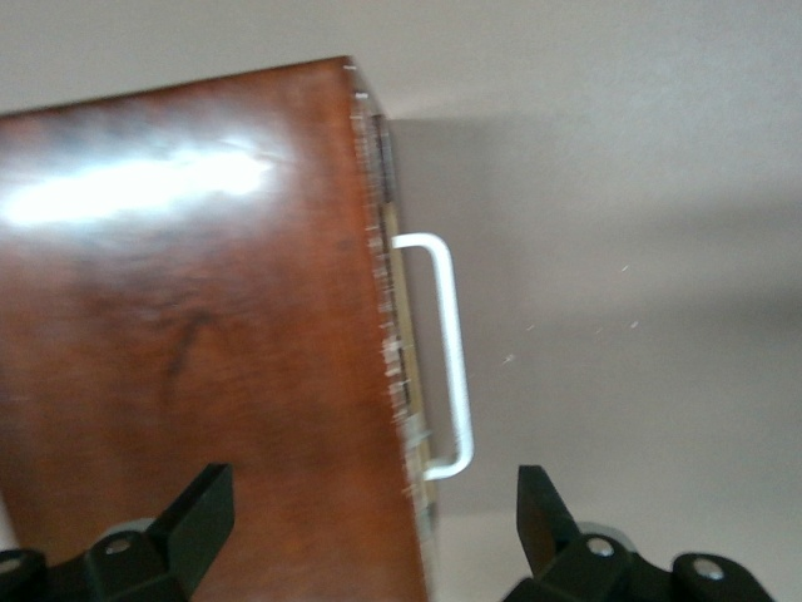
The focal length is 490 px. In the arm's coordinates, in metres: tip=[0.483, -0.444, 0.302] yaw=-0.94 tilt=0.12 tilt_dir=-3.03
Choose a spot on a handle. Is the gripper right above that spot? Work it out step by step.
Handle: pixel (441, 467)
Spot straight below the gripper: (397, 385)
Error right in the picture ≈ 0.025 m
Error up in the picture ≈ -0.081 m
Picture right, in the arm's axes = (cos(yaw), sin(yaw)) = (cos(-0.94), sin(-0.94)) = (0.590, -0.808)
Picture up, in the arm's axes = (-sin(yaw), cos(yaw)) = (0.808, 0.590)
Move = error right × picture right + error up × picture up = 0.025 × (0.590, -0.808) + (-0.081) × (0.808, 0.590) = (-0.051, -0.068) m
Goal = tip + move = (0.483, -0.444) + (-0.051, -0.068) = (0.432, -0.512) m
Distance to move = √((-0.051)² + (-0.068)²) = 0.085 m
Lined up (within 0.02 m)? 0.085 ≥ 0.02, so no
